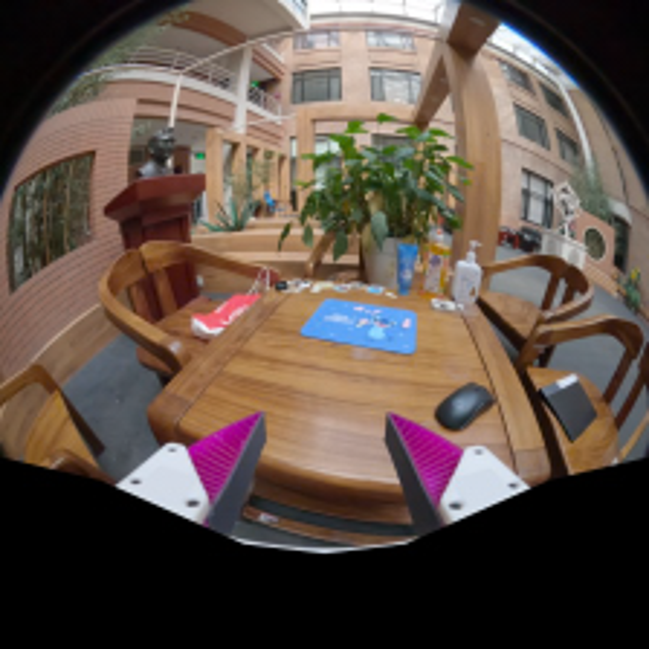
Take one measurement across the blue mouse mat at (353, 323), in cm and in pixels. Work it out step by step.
Physical size: about 25.5 cm
Endpoints: (312, 317), (415, 333)
Size in the image = sqrt((415 - 312)^2 + (333 - 317)^2) = 104 px
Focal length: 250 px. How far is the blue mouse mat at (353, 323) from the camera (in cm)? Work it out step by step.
Distance from the camera = focal length * physical size / size in the image = 250 * 25.5 / 104 = 61.3 cm
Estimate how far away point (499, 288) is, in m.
2.637
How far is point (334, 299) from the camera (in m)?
0.740
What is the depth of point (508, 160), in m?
4.654
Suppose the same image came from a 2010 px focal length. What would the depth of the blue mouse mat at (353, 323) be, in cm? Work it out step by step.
Distance from the camera = focal length * physical size / size in the image = 2010 * 25.5 / 104 = 492.8 cm
